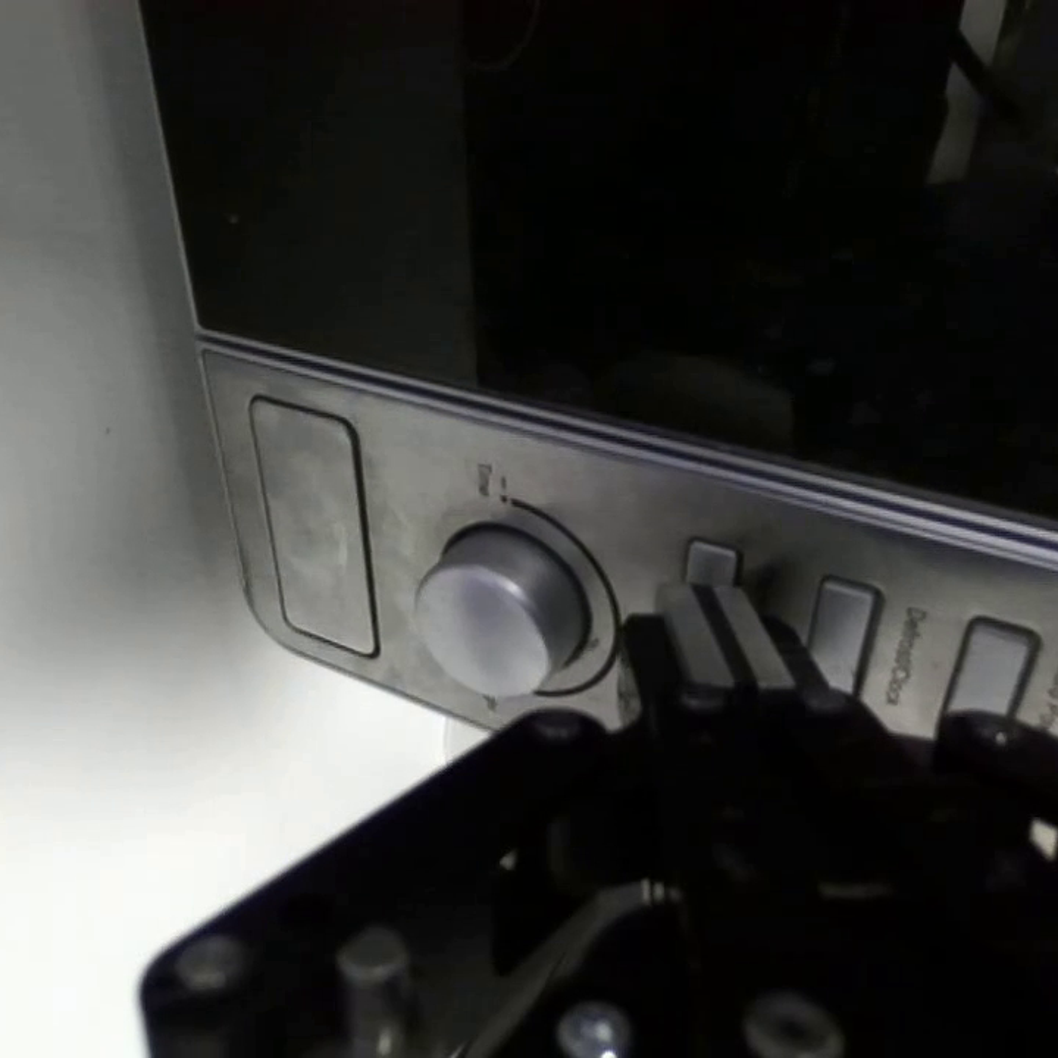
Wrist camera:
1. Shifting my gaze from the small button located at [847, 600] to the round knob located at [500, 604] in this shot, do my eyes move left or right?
left
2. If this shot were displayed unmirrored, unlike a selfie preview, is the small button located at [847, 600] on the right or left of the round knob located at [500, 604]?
right
